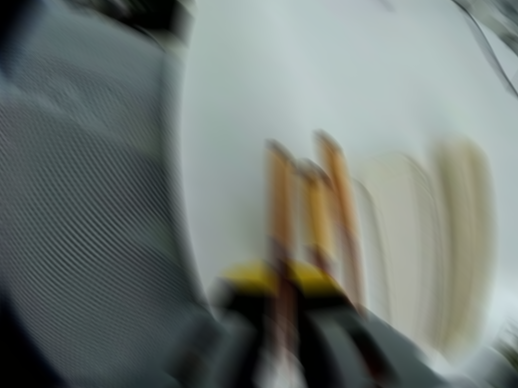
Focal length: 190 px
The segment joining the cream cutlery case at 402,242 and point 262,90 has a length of 6.0 inches.
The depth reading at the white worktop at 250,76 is 5.1 inches.
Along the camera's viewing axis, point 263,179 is 4.9 inches out.
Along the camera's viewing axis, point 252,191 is 5.0 inches out.
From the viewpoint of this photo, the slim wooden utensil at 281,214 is 4.7 inches away.
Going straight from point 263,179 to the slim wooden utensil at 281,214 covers 1.0 inches.
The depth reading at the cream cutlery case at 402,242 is 4.3 inches.
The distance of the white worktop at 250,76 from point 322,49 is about 2.6 inches.
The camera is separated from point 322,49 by 4.8 inches.
